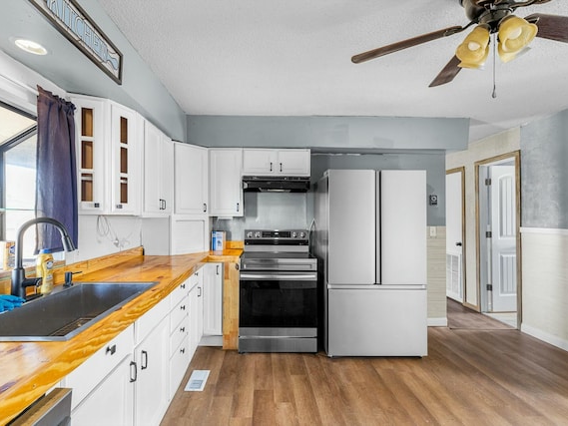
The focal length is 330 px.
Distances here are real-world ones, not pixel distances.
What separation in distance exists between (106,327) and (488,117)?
3.99m

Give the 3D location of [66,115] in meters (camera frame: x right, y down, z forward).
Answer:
(-1.28, -0.57, 1.87)

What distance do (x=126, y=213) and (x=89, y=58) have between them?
995mm

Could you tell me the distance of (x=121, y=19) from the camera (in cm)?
181

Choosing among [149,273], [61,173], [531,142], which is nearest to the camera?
[61,173]

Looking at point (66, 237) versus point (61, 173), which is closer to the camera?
point (66, 237)

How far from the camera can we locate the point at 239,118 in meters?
3.54

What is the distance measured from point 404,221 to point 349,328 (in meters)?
1.10

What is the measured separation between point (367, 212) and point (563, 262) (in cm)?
211

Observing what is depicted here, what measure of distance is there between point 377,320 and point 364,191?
1194mm

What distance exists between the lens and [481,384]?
103 inches

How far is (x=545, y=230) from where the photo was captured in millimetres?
3564

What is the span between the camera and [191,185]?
129 inches

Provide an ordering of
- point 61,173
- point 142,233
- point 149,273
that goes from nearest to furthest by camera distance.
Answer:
point 61,173 < point 149,273 < point 142,233

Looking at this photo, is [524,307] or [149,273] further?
[524,307]

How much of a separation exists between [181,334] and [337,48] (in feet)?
7.27

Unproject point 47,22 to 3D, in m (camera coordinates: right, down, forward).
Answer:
(-0.99, -0.80, 1.33)

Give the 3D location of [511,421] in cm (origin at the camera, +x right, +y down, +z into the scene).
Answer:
(144, 133, 215)

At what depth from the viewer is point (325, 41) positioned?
2066 millimetres

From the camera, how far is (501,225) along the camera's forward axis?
4.46 meters

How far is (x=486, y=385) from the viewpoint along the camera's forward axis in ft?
8.52

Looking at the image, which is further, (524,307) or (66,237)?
(524,307)

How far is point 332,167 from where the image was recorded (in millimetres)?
3948
